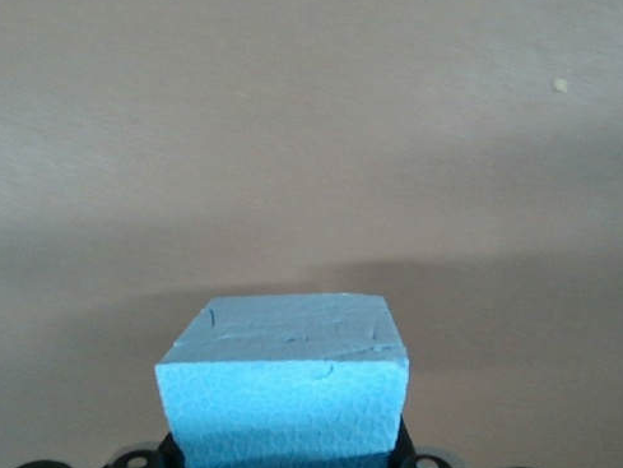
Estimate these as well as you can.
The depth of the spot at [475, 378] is 10 inches.
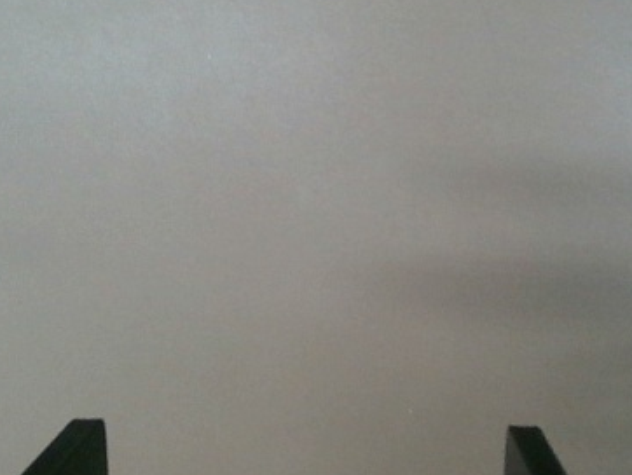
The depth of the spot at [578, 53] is 21 inches.
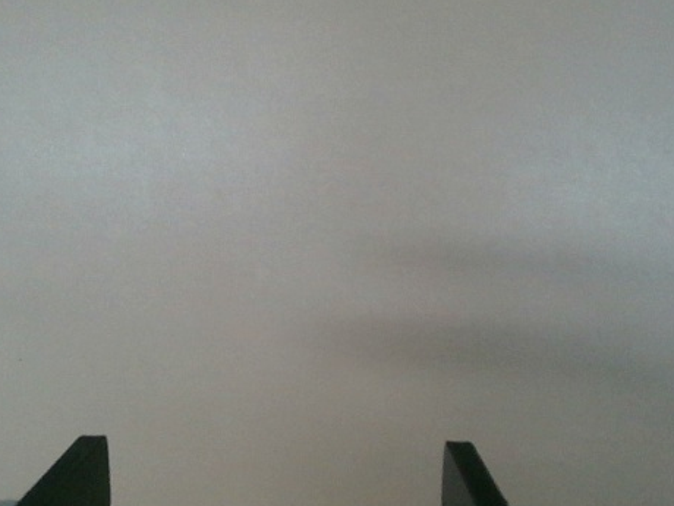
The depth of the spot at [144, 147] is 22 inches.
